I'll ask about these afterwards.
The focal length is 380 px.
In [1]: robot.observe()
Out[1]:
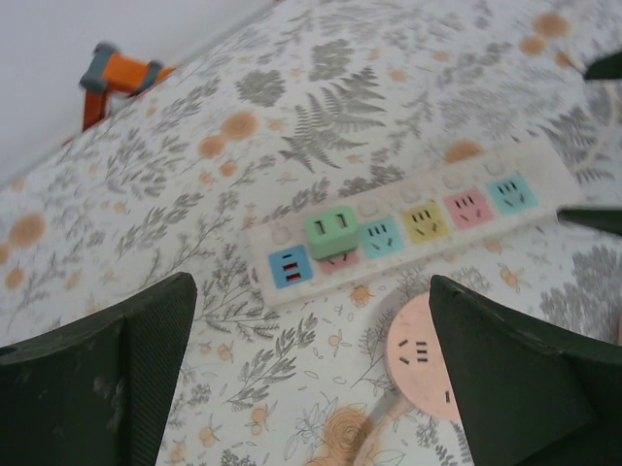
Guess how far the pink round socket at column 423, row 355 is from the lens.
The estimated depth of the pink round socket at column 423, row 355 from the camera is 30.1 centimetres.

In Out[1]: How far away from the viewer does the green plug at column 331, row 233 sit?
The green plug at column 331, row 233 sits 29.8 centimetres from the camera.

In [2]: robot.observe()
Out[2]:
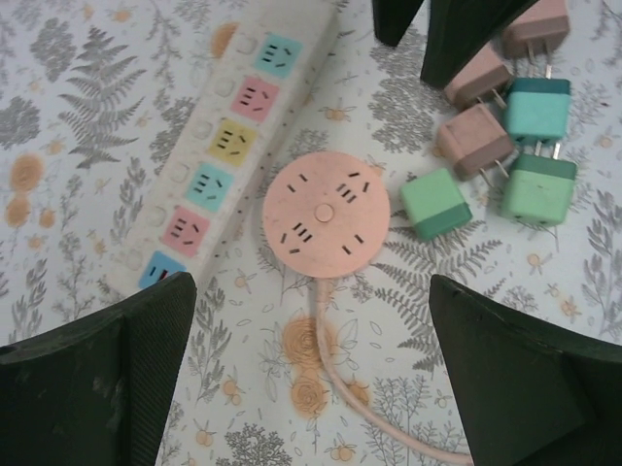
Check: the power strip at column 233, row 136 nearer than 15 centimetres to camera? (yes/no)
no

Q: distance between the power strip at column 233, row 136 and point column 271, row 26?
distance from the power strip at column 233, row 136 to point column 271, row 26 is roughly 10.2 centimetres

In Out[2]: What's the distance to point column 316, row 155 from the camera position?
The depth of point column 316, row 155 is 30.5 centimetres.

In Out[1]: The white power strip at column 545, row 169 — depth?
The estimated depth of the white power strip at column 545, row 169 from the camera is 34.7 centimetres.

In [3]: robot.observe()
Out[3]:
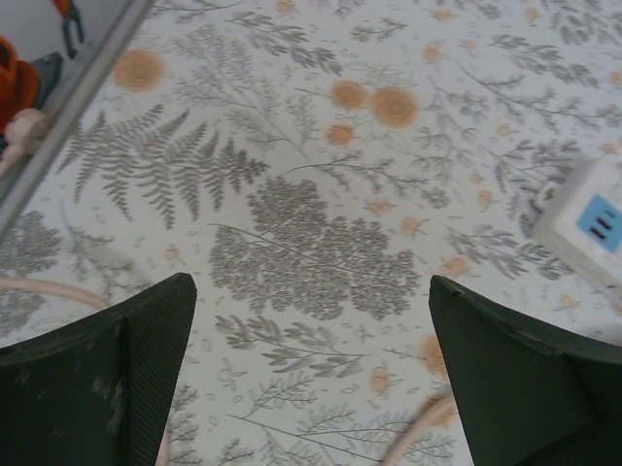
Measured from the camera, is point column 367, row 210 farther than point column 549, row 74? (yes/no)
no

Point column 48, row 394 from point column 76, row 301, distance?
The straight-line distance between point column 48, row 394 and point column 76, row 301 is 22.9 centimetres.

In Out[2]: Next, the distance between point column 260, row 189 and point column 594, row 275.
A straight line from point column 260, row 189 to point column 594, row 275 would be 27.2 centimetres long.

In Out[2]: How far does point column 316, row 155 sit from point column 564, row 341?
The direct distance between point column 564, row 341 and point column 316, row 155 works out to 24.5 centimetres.

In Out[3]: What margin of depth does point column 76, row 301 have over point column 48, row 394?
Compared with point column 48, row 394, point column 76, row 301 is farther from the lens by 19.7 centimetres.

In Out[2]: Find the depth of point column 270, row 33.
Looking through the camera, point column 270, row 33 is about 32.6 centimetres away.

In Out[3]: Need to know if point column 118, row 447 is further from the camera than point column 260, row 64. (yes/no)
no

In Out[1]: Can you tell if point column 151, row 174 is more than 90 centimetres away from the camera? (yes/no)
no

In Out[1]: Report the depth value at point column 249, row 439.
In camera coordinates, point column 249, row 439 has a depth of 31.8 centimetres.

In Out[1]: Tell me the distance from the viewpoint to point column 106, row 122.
The picture puts point column 106, row 122 at a depth of 46.8 centimetres.

